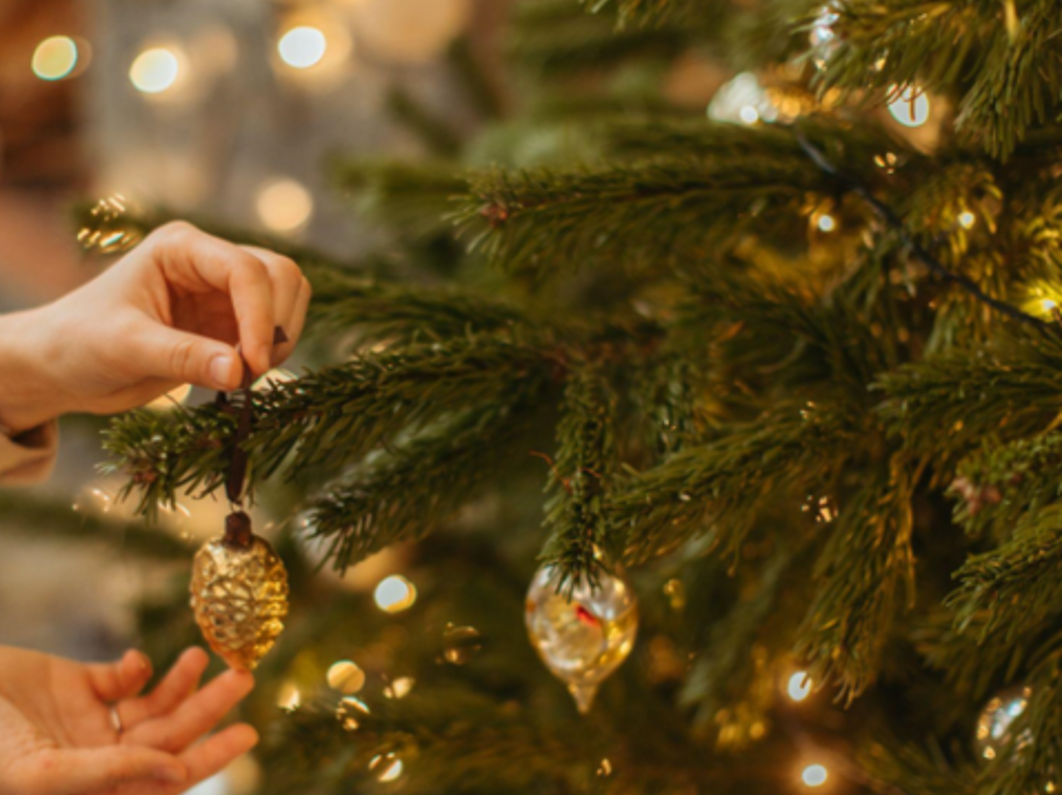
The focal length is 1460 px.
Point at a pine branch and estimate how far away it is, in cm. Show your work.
Position in the image: (327, 414)
Edge pixels: (109, 467), (558, 351)
Size in the image = √((558 − 109)² + (467 − 351)²) = 464 px
Real size ≈ 21.0 cm
Distance from the camera = focal length × real size / size in the image = 1460 × 21.0 / 464 = 66.1 cm
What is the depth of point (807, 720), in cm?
86.0
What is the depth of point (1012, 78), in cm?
58.2
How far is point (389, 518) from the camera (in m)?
0.701
